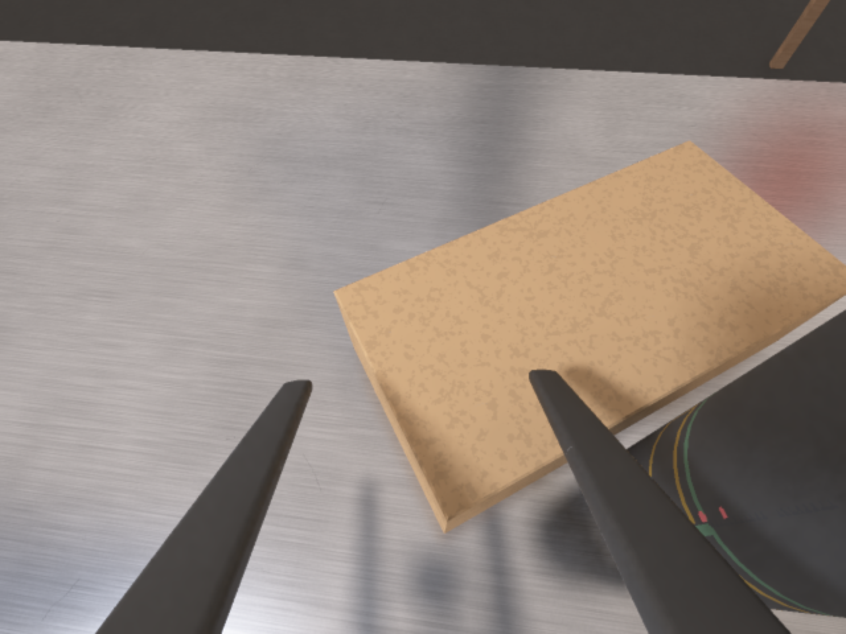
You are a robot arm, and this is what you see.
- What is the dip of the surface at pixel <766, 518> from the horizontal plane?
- Approx. 90°
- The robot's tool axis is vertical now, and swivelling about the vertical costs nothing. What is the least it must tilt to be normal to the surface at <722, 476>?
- Approx. 90°
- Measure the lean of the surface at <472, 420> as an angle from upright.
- Approx. 90°
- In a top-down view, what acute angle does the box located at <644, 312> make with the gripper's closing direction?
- Approx. 25°
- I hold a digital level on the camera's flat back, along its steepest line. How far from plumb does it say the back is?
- Approx. 60°
